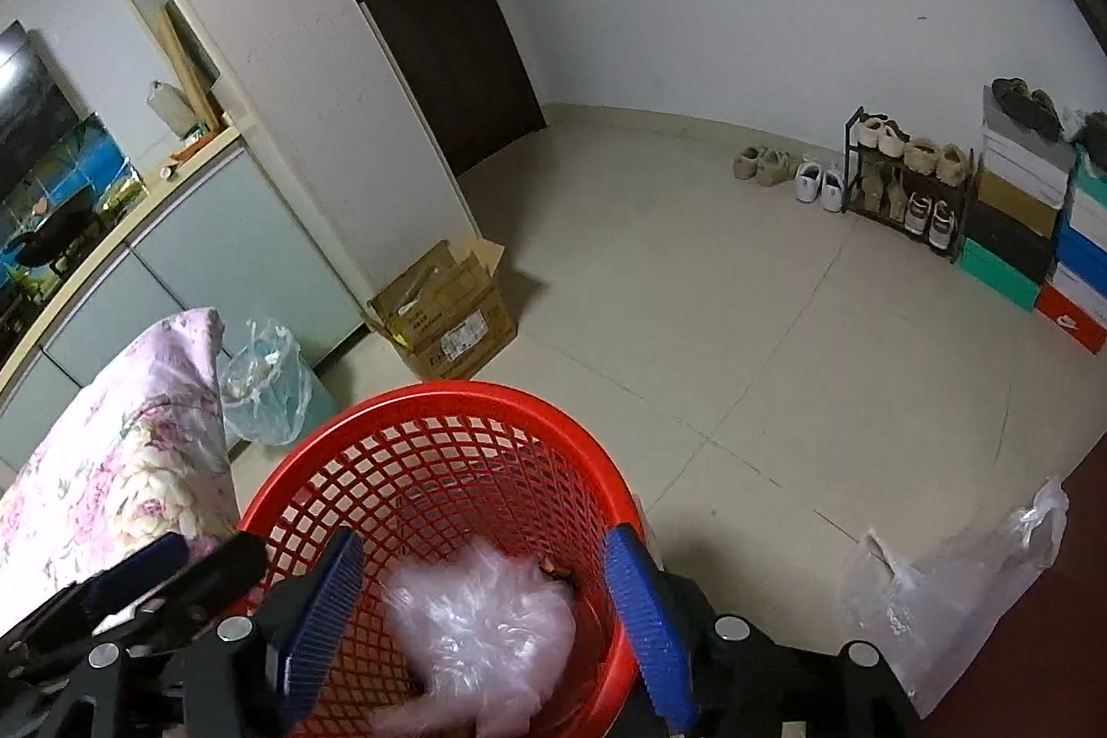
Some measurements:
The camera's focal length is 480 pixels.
1. the cardboard box located at (443, 314), width
Give it in millimetres. Just the number.
284
2. How far into the scene is the cardboard box located at (443, 314), counting from the camera? Give it in millimetres. Just the number.
1055
3. Which of the rack located at (859, 162) and the red basket located at (430, 465) is at the greater distance from the camera?
rack
